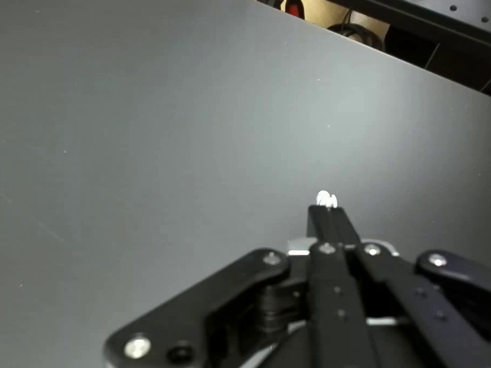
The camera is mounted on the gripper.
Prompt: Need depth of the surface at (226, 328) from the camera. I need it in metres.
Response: 0.101 m.

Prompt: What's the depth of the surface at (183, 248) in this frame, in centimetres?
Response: 36.2 cm.

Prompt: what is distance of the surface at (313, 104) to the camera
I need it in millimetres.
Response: 376 mm.

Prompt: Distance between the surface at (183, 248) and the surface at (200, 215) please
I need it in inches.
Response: 1.3 in.

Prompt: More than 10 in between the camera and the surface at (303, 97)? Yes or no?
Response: Yes.

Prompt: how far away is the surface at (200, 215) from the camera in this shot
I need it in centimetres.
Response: 36.7 cm.

